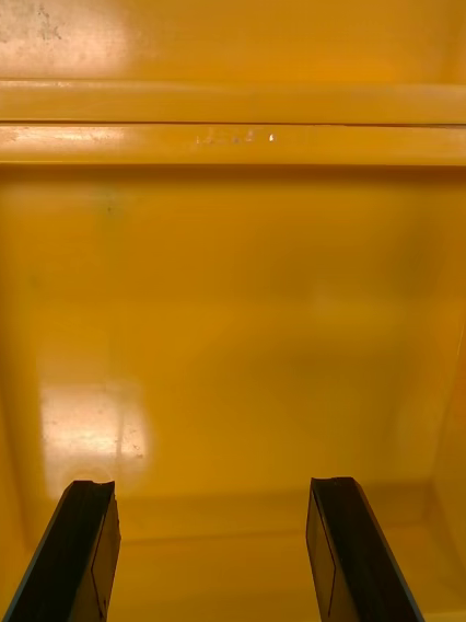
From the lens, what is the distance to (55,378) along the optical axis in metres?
0.267

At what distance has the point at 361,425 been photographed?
30.5 cm

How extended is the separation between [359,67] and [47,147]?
165 millimetres

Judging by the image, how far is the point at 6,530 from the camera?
0.955ft

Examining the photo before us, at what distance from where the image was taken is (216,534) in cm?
32.7

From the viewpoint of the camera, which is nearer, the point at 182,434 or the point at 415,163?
the point at 415,163

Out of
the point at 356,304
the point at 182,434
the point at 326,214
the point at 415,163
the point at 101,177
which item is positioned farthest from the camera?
the point at 182,434

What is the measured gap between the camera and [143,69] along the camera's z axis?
21.2cm

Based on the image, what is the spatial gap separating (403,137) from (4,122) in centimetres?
15.9

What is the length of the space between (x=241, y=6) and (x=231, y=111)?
0.085 metres

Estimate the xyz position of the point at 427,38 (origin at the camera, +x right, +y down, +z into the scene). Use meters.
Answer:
(0.102, -0.143, 0.221)

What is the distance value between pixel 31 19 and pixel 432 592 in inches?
16.46

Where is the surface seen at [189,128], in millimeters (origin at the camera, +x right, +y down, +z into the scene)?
(-17, -72, 166)

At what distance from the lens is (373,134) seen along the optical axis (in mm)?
174

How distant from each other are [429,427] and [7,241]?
302 millimetres

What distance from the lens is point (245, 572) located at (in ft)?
1.008

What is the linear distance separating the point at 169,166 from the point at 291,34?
10.6cm

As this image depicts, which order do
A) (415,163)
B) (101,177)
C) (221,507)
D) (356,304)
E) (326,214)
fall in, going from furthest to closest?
(221,507)
(356,304)
(326,214)
(101,177)
(415,163)

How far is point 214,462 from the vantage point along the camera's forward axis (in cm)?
30.3

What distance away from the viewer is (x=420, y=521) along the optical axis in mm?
340

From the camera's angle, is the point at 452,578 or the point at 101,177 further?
the point at 452,578

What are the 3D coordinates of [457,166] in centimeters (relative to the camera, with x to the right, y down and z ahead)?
(9.9, -6.3, 18.9)
